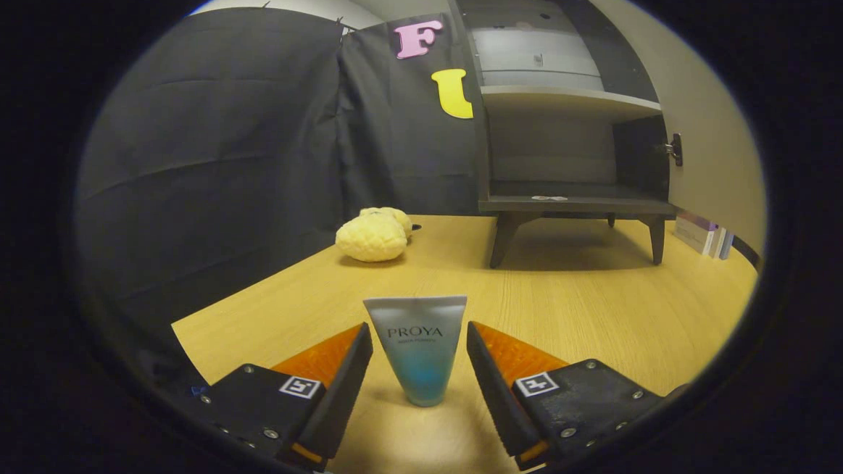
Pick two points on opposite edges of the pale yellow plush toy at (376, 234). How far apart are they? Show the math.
True size ≈ 14.6 cm
Edge pixels: (336, 234), (409, 234)
Size in pixels = 409 - 336 = 73 px
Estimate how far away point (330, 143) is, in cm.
91.0
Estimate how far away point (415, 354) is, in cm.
11.6
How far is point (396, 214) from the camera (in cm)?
52.1
